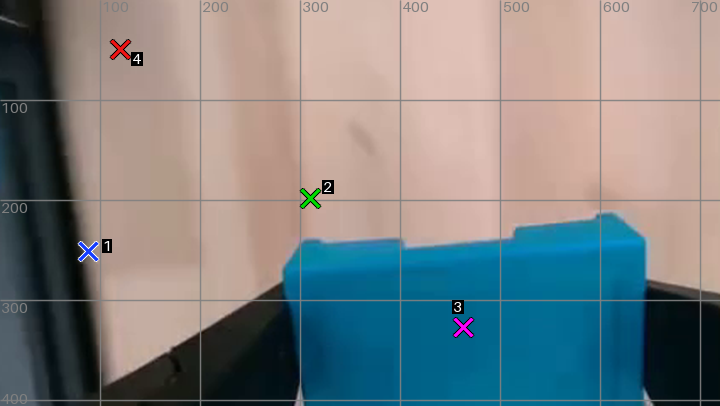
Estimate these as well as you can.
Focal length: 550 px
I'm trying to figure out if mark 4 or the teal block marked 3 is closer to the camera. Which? Pretty sure it's the teal block marked 3.
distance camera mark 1 Mark 1 sits about 0.256 m away.
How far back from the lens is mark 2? About 0.257 m from the camera.
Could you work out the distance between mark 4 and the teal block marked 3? They're about 0.214 m apart.
